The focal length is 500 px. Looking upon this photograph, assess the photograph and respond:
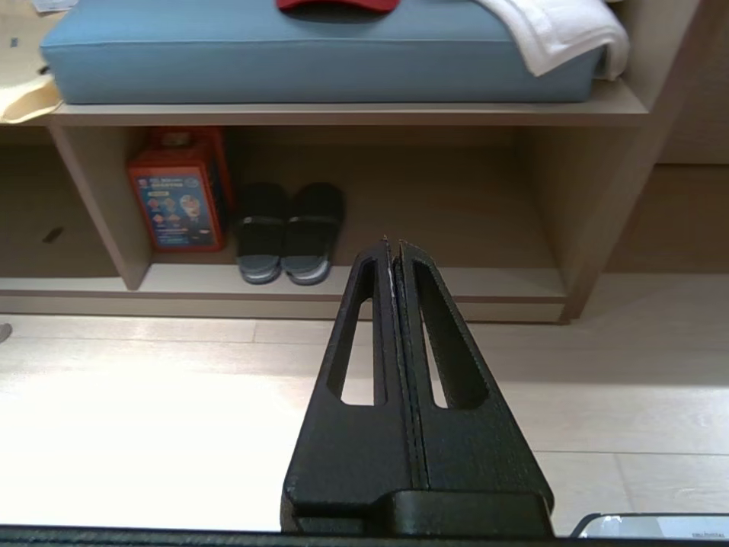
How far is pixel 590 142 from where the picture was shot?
804 millimetres

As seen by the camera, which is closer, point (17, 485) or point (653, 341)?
point (17, 485)

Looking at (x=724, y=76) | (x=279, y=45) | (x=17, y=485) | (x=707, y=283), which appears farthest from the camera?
(x=724, y=76)

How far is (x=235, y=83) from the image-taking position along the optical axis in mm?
636

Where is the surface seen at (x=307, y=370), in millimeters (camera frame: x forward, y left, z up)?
(860, 100, -169)

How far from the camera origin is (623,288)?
1.006m

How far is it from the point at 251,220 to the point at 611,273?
74.1 cm

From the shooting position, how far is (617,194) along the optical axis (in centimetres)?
73.9

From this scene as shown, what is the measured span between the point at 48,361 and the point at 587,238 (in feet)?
3.152

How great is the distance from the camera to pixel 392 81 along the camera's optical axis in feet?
2.081

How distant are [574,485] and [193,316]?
27.95 inches

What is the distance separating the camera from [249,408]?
813 millimetres

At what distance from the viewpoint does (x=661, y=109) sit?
0.638 meters

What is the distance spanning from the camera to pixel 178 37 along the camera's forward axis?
605 millimetres

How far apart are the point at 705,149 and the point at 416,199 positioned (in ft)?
2.579

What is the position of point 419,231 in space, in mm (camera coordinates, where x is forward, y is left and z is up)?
(1011, -111, 87)

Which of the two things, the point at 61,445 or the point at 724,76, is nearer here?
the point at 61,445

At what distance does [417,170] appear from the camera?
1158 millimetres

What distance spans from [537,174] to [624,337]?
370 mm

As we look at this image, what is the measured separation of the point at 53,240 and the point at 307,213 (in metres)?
0.522

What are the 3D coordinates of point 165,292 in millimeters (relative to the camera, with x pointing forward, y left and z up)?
(897, 365, -34)

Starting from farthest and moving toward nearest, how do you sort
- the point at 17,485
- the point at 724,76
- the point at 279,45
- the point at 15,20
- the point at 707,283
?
the point at 724,76
the point at 707,283
the point at 15,20
the point at 17,485
the point at 279,45

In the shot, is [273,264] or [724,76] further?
[724,76]
